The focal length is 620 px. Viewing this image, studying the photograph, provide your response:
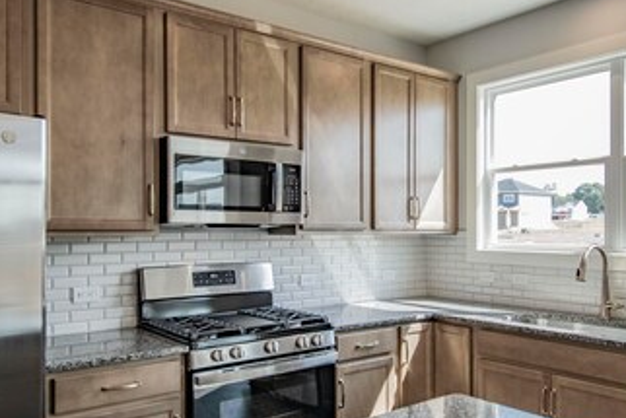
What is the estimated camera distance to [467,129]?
4207 millimetres

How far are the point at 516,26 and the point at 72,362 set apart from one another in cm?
321

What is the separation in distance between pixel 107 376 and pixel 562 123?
2.93 m

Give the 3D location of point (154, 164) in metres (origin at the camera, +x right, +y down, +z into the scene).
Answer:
(-0.73, -0.20, 2.89)

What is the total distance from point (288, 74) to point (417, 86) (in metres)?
1.04

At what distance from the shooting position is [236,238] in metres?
3.54

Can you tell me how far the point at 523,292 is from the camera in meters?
3.80

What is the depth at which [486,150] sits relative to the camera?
4.18 m

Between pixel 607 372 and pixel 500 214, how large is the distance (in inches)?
61.3

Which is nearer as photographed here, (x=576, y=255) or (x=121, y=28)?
(x=121, y=28)

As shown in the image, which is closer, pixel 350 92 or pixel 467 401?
pixel 467 401

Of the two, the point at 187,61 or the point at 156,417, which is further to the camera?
the point at 187,61

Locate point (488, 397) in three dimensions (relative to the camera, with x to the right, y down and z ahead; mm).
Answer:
(942, 1008, 3230)

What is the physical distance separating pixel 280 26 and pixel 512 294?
217 centimetres

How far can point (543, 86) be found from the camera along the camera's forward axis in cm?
388

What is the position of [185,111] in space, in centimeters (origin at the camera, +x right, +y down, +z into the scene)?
(-60, -46, 299)

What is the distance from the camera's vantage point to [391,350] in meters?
3.37

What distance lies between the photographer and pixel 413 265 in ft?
14.6

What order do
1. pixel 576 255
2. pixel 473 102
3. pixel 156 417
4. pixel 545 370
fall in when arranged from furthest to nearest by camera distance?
pixel 473 102
pixel 576 255
pixel 545 370
pixel 156 417

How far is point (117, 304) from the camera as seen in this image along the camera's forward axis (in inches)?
122

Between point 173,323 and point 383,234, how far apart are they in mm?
1528

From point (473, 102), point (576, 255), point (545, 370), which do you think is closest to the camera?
point (545, 370)

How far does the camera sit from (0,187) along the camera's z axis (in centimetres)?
207
